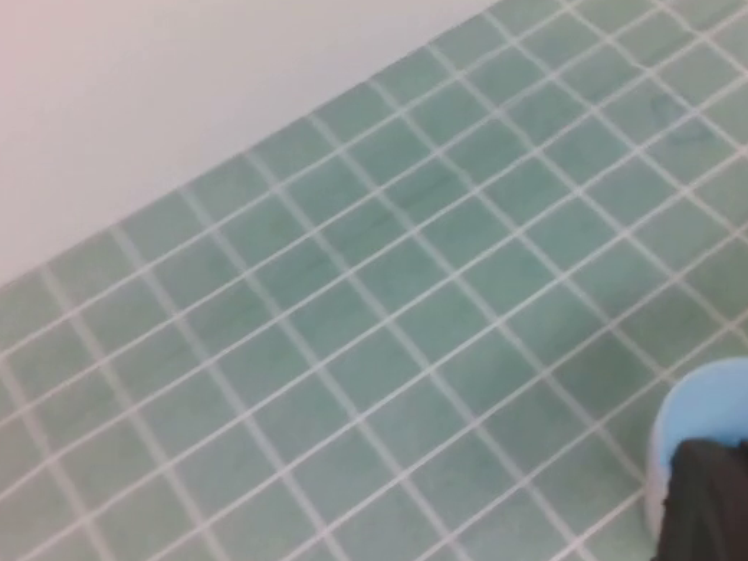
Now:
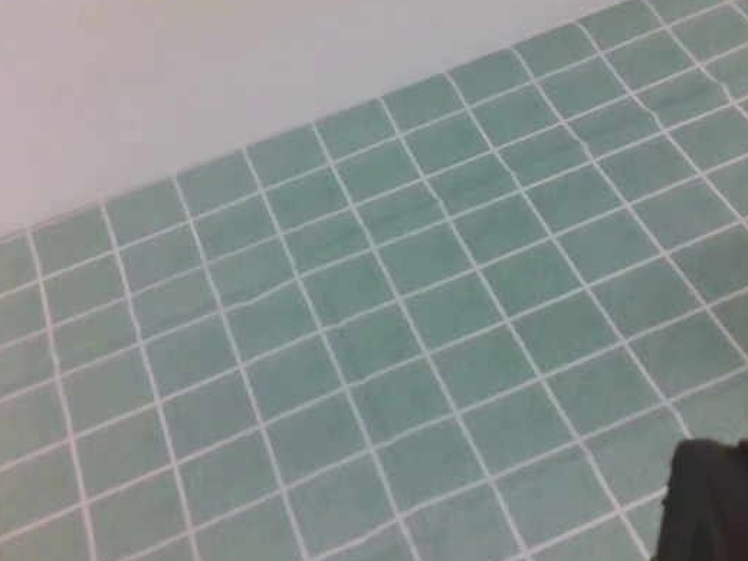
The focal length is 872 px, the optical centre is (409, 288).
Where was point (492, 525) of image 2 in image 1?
out of view
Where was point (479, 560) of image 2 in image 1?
out of view
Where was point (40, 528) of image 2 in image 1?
out of view
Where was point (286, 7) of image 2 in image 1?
out of view
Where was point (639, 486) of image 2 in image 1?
out of view
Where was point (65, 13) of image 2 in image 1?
out of view
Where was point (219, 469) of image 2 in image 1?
out of view
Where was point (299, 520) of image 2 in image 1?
out of view
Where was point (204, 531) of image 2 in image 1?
out of view
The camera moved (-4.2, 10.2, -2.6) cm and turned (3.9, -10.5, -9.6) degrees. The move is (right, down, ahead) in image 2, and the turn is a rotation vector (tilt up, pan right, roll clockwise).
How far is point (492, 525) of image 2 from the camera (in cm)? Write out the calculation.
Same point in image 1: out of view, so can't triangulate
Estimated depth ~ 38.1 cm
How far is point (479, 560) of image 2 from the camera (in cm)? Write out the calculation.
Same point in image 1: out of view, so can't triangulate
Estimated depth ~ 37.5 cm
